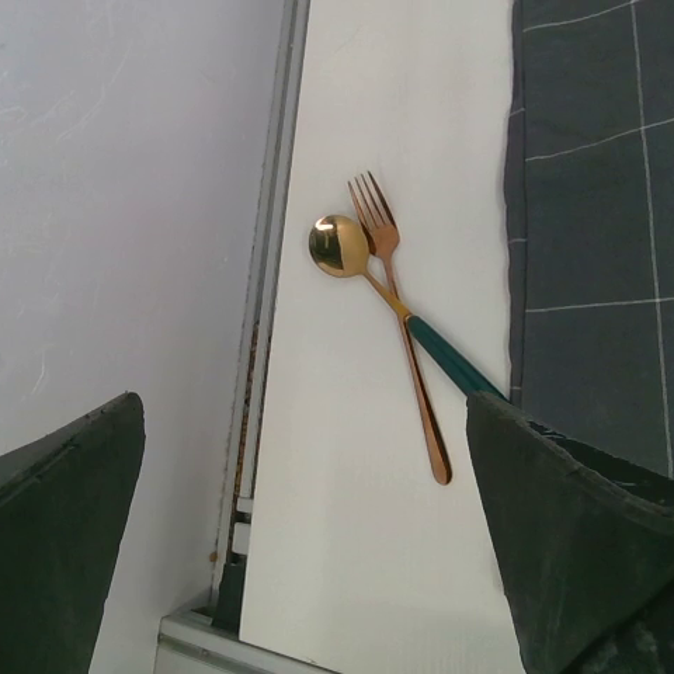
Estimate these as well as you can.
If the dark grey checked cloth @ 631,179 stays put, which way does the copper fork @ 374,214 go to reach it, right or left?
Right.

To end up at the gold spoon @ 337,242, should the dark grey checked cloth @ 631,179 be nudged left or right?
Left.

